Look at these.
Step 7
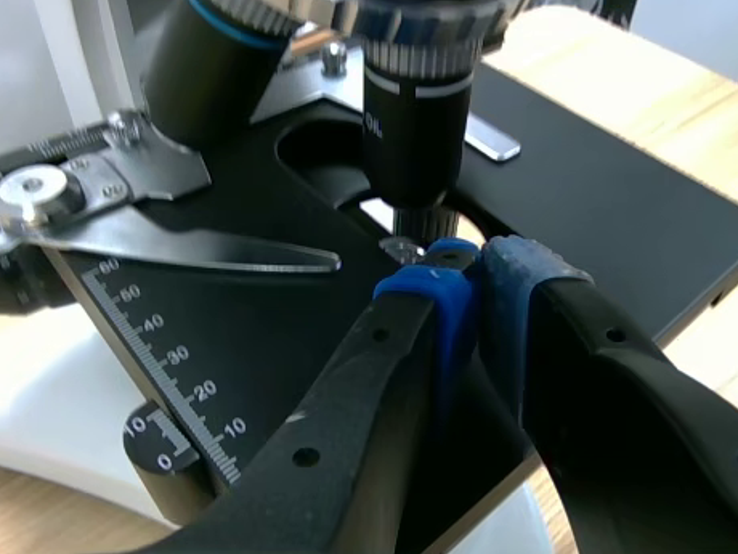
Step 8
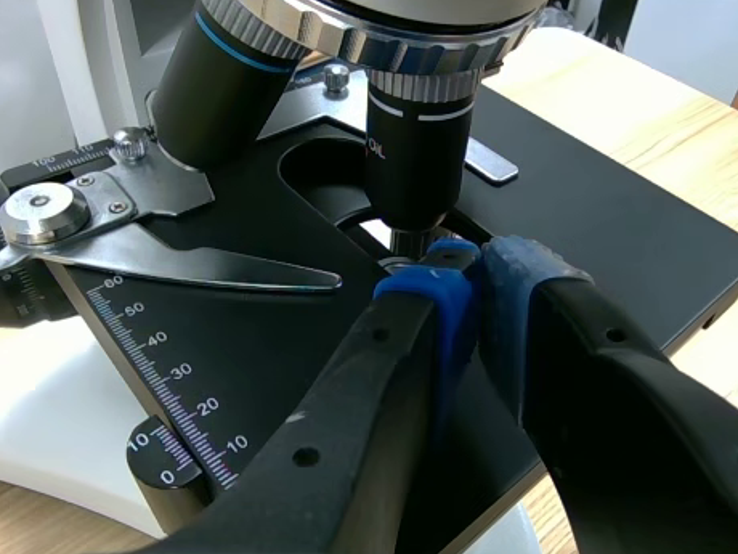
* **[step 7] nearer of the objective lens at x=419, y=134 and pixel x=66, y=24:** objective lens at x=419, y=134
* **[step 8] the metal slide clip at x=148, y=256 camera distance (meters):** 0.143
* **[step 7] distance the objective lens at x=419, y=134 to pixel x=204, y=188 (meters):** 0.058
